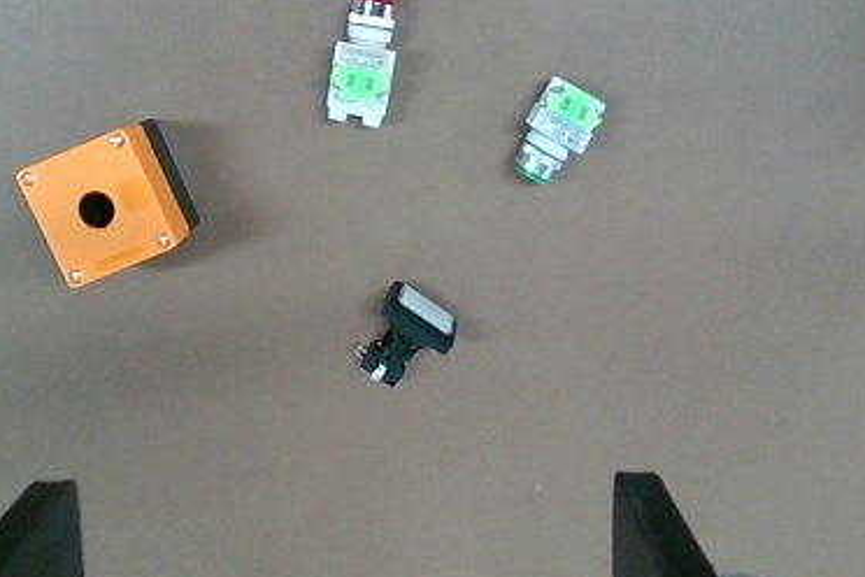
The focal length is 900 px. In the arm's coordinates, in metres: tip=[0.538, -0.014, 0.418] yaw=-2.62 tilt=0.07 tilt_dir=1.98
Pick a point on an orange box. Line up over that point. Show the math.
Orange box: pixel (110, 198)
Going straight down, the gripper lands at: (399, 148)
Gap right in the image ≈ -0.167 m
Gap up in the image ≈ -0.018 m
Image right, in the arm's axes = (cos(yaw), sin(yaw)) = (cos(-2.62), sin(-2.62)) = (-0.867, -0.498)
Image up, in the arm's axes = (-sin(yaw), cos(yaw)) = (0.498, -0.867)
Move = gap right × image right + gap up × image up = -0.167 × (-0.867, -0.498) + (-0.018) × (0.498, -0.867) = (0.136, 0.099) m
Goal = tip + move = (0.538, -0.014) + (0.136, 0.099) = (0.674, 0.085) m
Distance to move = √(0.136² + 0.099²) = 0.168 m
Lined up before moving (within 0.02 m)? 0.168 ≥ 0.02, so no
